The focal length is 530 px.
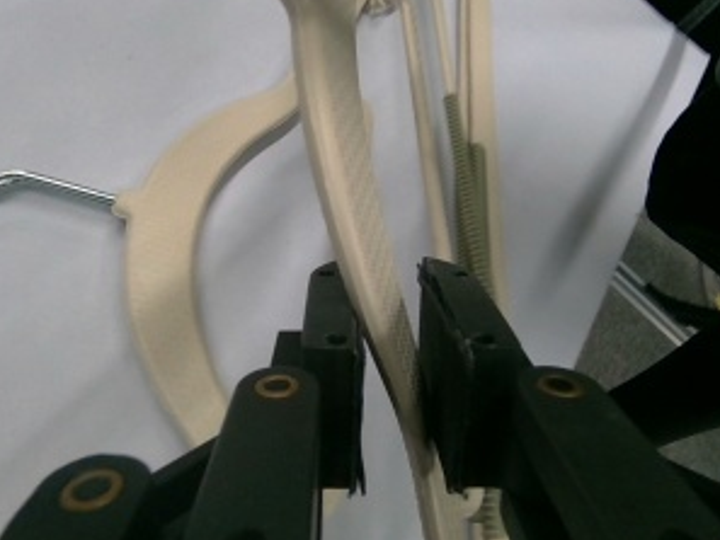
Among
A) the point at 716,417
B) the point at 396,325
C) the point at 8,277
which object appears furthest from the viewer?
the point at 716,417

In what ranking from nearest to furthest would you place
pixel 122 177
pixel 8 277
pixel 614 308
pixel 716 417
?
pixel 8 277 → pixel 122 177 → pixel 716 417 → pixel 614 308

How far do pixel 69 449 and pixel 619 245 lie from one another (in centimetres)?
23.2

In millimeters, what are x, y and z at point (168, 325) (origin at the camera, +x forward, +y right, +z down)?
(145, -54, 16)

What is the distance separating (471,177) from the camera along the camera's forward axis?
0.223 meters

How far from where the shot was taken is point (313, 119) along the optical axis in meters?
0.083

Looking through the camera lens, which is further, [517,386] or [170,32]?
[170,32]

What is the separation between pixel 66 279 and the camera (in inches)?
5.53

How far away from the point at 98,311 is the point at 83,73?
8.4 cm

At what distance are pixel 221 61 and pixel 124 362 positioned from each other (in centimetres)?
11.9

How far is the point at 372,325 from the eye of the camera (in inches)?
3.55

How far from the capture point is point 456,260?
0.678 ft

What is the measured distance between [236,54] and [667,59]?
294 millimetres

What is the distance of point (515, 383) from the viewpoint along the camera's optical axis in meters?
0.073

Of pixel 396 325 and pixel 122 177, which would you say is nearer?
pixel 396 325

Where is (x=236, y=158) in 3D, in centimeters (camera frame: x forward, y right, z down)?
(18.0, -4.3, -3.8)

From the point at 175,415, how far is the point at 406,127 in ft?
0.483

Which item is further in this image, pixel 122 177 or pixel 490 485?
pixel 122 177

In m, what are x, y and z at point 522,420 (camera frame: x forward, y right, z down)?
(0.069, 0.021, 0.019)

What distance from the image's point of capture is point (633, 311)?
4.123 feet

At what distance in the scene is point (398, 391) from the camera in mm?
92

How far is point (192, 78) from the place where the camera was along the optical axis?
18.8 cm

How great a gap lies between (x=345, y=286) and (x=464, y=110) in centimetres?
17.8
